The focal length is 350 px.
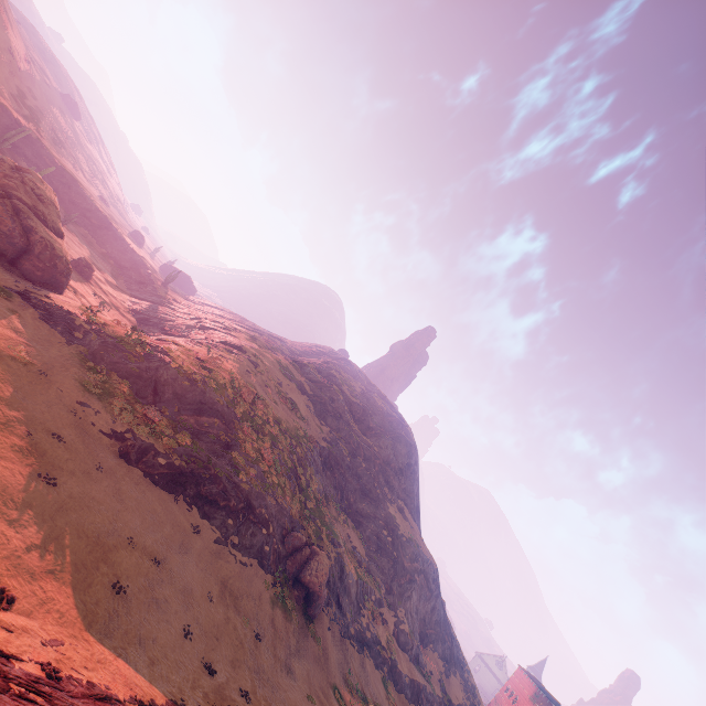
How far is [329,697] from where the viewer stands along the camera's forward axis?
20.7 meters

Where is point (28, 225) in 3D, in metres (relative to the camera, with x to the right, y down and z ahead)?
(-21.44, -8.41, 23.30)

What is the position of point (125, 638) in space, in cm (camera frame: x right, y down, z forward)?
(-750, 939, 1162)

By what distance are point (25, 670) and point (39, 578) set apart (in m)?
3.56

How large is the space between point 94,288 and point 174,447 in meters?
28.5

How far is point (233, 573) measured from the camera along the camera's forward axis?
67.7 feet

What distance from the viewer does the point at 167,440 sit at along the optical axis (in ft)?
71.9

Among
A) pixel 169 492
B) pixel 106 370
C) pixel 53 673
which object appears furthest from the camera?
pixel 106 370

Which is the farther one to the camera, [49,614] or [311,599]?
[311,599]

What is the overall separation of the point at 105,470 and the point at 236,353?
2320 cm

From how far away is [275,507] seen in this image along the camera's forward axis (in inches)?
1055

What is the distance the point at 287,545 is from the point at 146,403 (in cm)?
1431

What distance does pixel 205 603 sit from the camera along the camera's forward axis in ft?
55.1

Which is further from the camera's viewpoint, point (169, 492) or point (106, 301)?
point (106, 301)

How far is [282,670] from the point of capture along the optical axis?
60.7 ft

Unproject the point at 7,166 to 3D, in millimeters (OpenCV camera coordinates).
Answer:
(-24324, -13151, 24828)

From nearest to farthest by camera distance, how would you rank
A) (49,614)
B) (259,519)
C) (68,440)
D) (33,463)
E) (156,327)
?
(49,614) < (33,463) < (68,440) < (259,519) < (156,327)

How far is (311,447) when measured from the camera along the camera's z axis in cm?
4038

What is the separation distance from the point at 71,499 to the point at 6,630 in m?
6.23

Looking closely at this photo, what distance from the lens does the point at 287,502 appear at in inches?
1129

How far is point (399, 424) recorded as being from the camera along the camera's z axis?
70375mm

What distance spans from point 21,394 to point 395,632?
38.6 m
